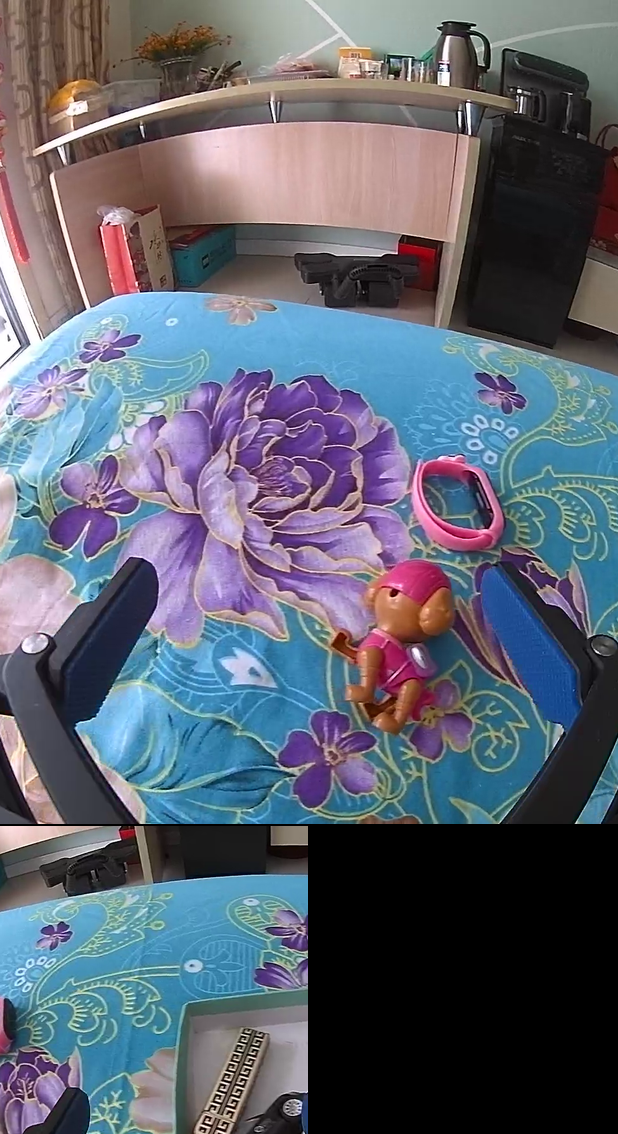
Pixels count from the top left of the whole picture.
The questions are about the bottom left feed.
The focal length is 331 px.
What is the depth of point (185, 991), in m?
0.258
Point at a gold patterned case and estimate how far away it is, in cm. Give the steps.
Pixel: (233, 1087)
Endpoints: (217, 1080), (248, 1095)
Apparent size = sqrt((248 - 217)**2 + (1095 - 1080)**2) = 34 px
Real size ~ 2.0 cm
Distance from the camera = focal length * real size / apparent size = 331 * 2.0 / 34 = 19.5 cm
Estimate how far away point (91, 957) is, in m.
0.292
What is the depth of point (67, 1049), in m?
0.236
